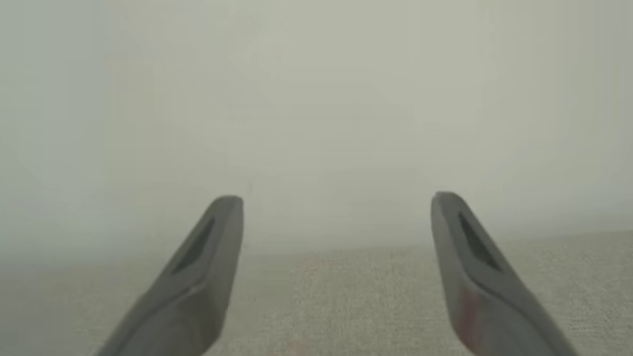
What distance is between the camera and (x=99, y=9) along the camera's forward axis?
1.514ft

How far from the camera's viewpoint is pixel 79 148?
52.6 centimetres

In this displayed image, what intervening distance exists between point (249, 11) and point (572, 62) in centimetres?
30.9

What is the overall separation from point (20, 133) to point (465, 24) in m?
0.47

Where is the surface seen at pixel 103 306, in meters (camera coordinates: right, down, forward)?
(-0.158, 0.096, 0.358)

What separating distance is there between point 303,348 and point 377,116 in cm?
26.1

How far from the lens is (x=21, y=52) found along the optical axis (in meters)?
0.49

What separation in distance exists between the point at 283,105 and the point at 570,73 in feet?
0.93

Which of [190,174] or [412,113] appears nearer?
[412,113]

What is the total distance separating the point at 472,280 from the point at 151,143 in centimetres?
48.2

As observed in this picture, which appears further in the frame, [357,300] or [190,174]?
[190,174]

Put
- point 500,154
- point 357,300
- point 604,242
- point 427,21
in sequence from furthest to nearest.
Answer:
point 500,154 > point 427,21 > point 604,242 > point 357,300

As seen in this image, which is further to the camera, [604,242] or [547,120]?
[547,120]

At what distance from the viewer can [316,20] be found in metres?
0.44

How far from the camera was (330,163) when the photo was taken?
0.50m

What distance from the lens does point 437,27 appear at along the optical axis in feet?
1.43

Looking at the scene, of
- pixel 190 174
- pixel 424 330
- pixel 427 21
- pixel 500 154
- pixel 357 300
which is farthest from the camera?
pixel 190 174

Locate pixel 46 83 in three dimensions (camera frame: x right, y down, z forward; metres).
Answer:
(-0.273, -0.096, 0.499)

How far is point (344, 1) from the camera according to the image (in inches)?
17.11

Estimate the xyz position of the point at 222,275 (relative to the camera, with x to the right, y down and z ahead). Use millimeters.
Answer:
(-18, 19, 94)

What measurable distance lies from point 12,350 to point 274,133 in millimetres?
288

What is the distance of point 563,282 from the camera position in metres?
0.32

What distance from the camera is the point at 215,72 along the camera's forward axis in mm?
475
